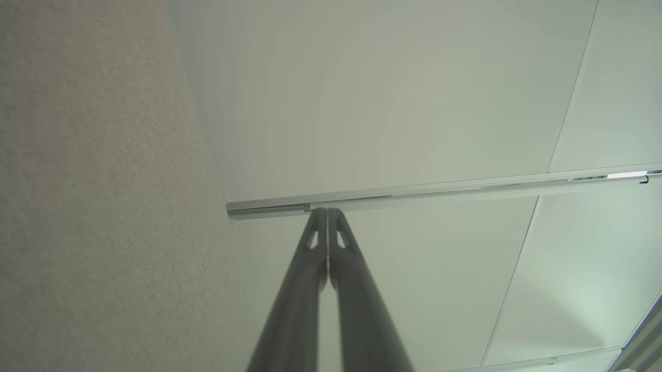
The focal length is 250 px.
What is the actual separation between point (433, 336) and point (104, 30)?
1.250 m

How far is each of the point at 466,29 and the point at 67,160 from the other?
26.19 inches

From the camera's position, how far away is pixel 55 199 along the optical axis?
0.143m

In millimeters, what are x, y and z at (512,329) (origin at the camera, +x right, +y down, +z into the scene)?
(732, 602, 978)

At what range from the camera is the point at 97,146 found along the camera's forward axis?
0.580ft

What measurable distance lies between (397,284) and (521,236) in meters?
0.416

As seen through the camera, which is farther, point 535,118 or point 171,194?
point 535,118

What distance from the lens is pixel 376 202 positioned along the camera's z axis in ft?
2.383

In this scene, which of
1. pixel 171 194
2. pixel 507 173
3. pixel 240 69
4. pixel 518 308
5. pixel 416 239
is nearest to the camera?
pixel 171 194

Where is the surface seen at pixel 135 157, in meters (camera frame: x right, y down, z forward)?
(-0.164, -0.017, 0.215)

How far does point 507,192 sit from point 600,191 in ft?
0.963

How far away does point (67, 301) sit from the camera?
0.143 metres

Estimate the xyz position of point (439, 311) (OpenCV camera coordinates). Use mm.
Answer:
(412, 496, 933)

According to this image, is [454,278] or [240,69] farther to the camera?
[454,278]

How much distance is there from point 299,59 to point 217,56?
184 millimetres

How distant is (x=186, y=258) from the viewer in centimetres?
27.5

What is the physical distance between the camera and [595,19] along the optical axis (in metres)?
0.520

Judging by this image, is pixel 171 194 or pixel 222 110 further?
pixel 222 110

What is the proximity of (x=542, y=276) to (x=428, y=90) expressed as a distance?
2.569ft

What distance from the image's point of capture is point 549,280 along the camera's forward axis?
0.860 meters

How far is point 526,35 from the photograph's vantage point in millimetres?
530

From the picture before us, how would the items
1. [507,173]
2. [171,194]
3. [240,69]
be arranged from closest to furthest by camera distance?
[171,194] → [240,69] → [507,173]

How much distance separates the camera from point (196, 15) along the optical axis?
53.1cm
